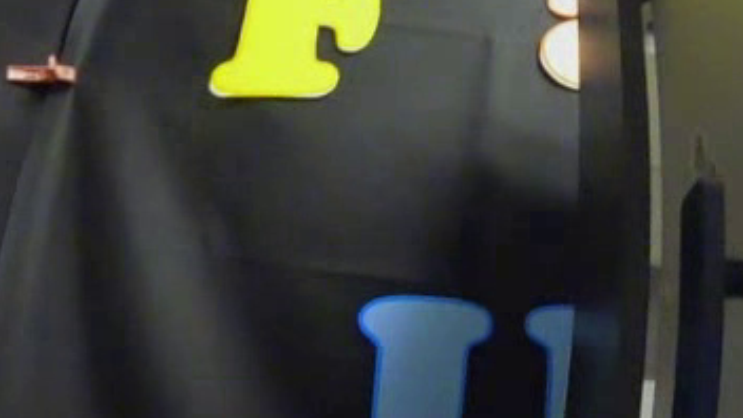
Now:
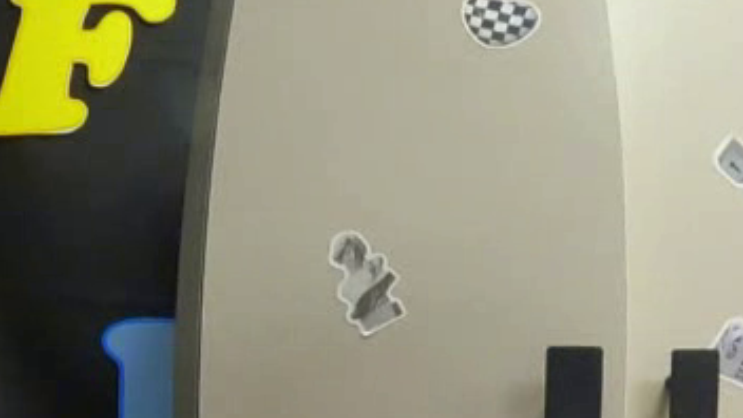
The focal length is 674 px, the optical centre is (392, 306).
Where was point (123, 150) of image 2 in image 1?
[372, 122]
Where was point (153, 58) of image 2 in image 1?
[403, 25]
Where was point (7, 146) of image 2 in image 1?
[243, 110]
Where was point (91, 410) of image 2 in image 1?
[340, 396]
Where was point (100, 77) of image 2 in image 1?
[349, 41]
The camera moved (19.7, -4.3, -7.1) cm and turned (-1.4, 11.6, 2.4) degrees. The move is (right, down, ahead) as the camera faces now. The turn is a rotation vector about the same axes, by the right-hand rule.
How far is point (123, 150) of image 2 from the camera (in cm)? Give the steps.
Match in image 1: (372, 122)
Lens distortion: too large to triangulate
Depth ≈ 92.8 cm
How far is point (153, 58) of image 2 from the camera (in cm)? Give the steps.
Match in image 1: (403, 25)
Lens distortion: too large to triangulate
Depth ≈ 97.5 cm
